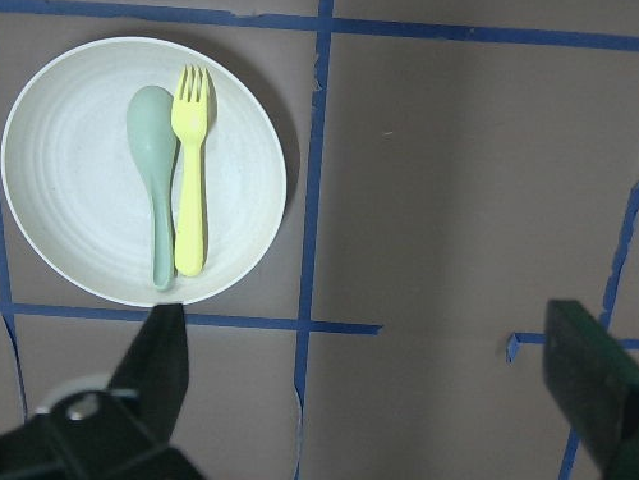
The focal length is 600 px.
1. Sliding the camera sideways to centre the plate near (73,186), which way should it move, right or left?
Left
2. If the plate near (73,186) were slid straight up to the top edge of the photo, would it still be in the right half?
No
